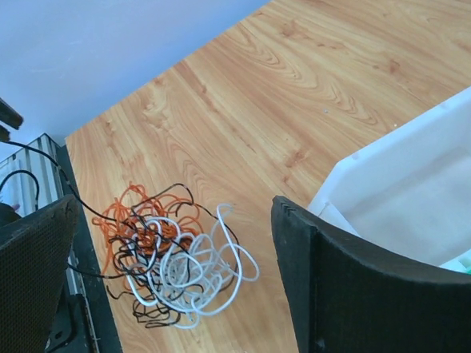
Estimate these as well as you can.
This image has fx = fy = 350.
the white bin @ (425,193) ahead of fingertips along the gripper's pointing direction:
4 in
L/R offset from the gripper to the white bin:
right 9 in
